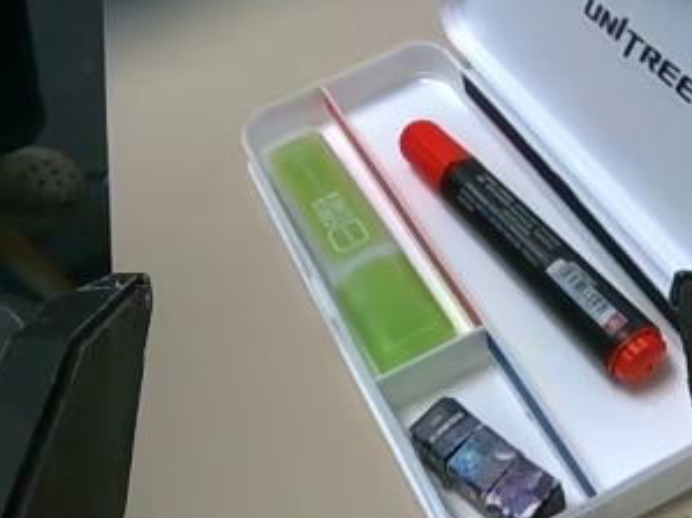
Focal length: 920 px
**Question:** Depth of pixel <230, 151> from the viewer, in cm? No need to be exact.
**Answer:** approx. 37 cm

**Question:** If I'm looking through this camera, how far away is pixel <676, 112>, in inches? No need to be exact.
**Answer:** approx. 10 in

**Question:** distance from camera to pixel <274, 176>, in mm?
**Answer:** approx. 344 mm

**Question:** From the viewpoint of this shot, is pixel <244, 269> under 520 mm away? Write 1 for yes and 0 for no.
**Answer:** 1

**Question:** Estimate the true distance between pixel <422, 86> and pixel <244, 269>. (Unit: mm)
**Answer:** approx. 108 mm

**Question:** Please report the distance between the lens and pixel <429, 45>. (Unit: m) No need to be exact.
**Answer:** approx. 0.37 m

